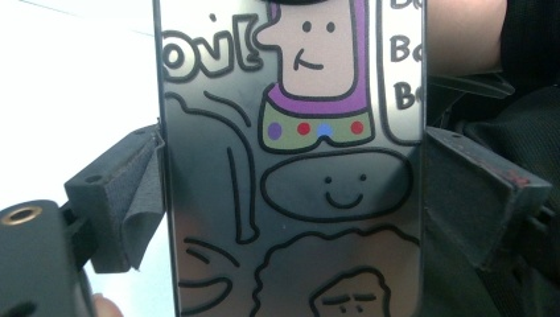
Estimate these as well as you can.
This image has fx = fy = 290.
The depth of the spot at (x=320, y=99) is 3.1 in.
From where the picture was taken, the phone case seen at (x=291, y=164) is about 3.1 in away.
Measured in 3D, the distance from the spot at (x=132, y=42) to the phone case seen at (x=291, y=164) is 10.8 in.
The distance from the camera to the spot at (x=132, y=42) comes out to 11.0 in.
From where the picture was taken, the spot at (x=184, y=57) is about 2.9 in away.
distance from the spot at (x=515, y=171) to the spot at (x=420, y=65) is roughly 1.4 in
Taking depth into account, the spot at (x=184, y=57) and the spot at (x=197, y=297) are 2.6 in apart.
